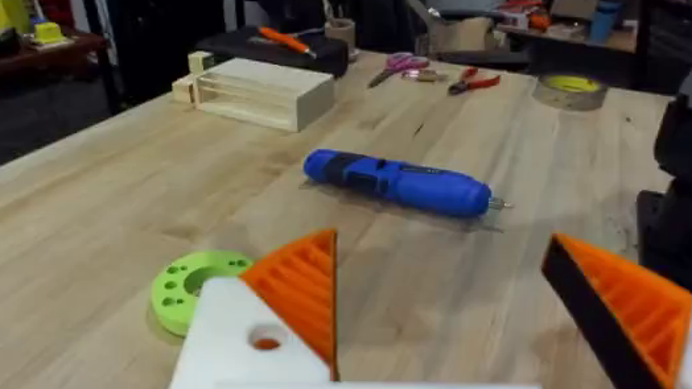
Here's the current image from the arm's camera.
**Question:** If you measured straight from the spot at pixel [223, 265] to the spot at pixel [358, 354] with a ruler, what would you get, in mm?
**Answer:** 136 millimetres

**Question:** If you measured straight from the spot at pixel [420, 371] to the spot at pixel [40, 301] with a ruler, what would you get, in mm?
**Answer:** 312 millimetres

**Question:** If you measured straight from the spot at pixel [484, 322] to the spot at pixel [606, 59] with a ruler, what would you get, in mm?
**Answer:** 1874 millimetres

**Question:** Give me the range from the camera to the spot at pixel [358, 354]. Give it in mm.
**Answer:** 353 millimetres

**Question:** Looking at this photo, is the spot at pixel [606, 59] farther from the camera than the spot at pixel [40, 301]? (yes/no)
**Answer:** Yes

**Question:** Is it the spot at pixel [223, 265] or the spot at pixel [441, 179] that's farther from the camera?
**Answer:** The spot at pixel [441, 179]

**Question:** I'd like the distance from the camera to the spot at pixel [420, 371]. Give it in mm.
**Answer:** 342 millimetres

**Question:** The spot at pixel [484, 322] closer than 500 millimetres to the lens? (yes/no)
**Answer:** Yes

